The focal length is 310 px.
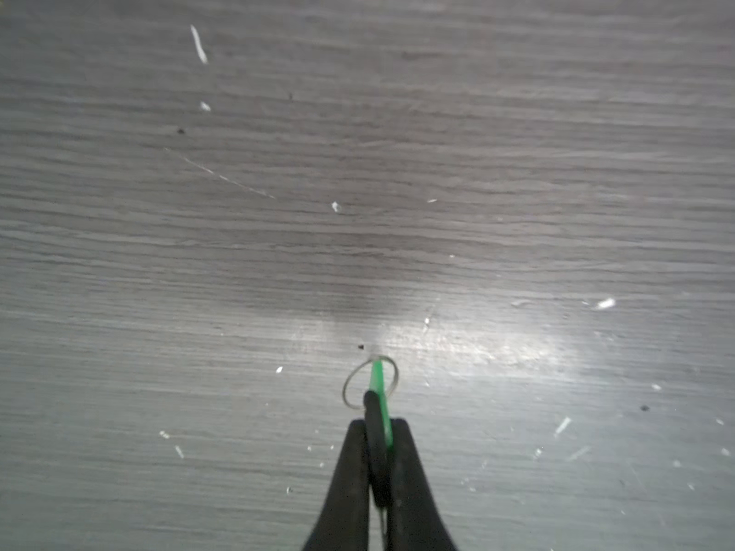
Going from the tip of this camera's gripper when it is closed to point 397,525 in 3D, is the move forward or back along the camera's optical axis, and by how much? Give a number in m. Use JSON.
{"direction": "back", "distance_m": 0.038}

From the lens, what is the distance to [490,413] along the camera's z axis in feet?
0.463

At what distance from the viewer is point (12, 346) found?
141mm

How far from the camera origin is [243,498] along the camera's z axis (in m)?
0.163

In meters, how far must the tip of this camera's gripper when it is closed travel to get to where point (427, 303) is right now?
0.053

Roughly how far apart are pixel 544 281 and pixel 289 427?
128 millimetres

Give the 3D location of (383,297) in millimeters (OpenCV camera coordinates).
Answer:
(7, 8, 126)

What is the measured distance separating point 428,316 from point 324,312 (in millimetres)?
43

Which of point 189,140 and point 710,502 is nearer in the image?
point 189,140

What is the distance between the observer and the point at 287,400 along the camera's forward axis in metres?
0.144

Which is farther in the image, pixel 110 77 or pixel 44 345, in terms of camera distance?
pixel 44 345

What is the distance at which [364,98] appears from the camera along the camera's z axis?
104 mm

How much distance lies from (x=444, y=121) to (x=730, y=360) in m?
0.155

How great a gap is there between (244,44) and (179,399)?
0.141 metres

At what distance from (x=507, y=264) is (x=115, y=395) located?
0.182 metres

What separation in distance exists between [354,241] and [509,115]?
69 mm

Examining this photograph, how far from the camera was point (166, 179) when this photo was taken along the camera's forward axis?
0.116 m

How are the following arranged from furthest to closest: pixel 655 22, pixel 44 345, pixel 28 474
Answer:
pixel 28 474 > pixel 44 345 > pixel 655 22

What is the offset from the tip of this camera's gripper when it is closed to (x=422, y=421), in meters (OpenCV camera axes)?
(0.024, 0.015, 0.048)

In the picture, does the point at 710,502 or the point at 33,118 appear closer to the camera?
the point at 33,118

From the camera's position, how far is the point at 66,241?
0.410 ft

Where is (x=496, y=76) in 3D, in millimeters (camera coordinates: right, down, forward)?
(44, -63, 101)

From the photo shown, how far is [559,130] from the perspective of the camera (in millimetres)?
105

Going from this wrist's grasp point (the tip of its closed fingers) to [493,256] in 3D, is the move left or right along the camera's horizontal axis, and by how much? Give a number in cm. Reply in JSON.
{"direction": "right", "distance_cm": 4.8}

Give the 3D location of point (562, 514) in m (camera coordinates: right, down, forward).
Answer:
(0.098, 0.112, 0.157)

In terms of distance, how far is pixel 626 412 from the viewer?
0.138 metres

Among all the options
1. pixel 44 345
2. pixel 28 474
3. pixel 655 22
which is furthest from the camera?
pixel 28 474
